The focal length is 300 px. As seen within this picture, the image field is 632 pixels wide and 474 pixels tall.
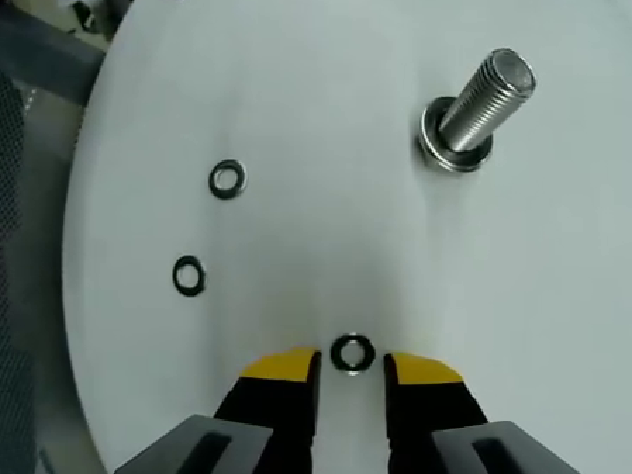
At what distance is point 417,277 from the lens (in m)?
0.125

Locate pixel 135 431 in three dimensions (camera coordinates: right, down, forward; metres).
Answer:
(-0.110, 0.116, 0.125)

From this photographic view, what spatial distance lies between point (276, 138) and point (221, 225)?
4.8 centimetres

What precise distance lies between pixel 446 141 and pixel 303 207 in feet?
0.225

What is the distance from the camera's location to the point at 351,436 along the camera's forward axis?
119 millimetres

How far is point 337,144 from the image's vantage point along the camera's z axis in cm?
13.3

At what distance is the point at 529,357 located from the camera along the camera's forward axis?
0.381 ft

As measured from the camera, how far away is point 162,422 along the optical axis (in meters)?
0.125

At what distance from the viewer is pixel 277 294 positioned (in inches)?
5.05

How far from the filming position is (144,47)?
0.151m

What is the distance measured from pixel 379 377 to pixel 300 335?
0.040 metres

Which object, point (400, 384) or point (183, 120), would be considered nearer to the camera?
point (400, 384)

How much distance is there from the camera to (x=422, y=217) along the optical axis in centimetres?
12.7

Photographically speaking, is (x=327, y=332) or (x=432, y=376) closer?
(x=432, y=376)

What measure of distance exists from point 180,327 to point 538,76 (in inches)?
9.93

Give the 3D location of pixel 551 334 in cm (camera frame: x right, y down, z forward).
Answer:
(12.3, 5.4, 11.6)

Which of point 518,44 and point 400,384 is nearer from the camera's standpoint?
point 400,384

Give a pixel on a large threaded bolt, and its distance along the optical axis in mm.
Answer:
(477, 113), 85 mm
